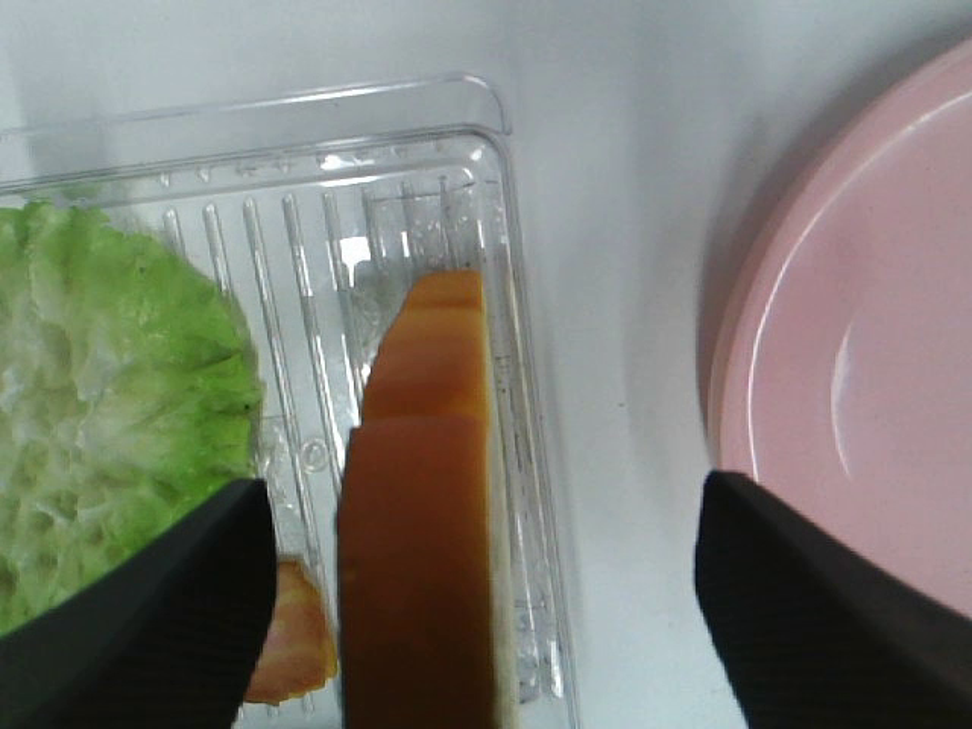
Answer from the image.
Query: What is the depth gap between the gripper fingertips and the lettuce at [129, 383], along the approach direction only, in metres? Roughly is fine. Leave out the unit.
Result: 0.09
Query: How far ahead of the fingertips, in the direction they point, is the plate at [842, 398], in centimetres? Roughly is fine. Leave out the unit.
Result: 10
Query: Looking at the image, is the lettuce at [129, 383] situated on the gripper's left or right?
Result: left
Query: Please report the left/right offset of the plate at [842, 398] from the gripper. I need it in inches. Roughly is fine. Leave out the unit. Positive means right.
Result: 4
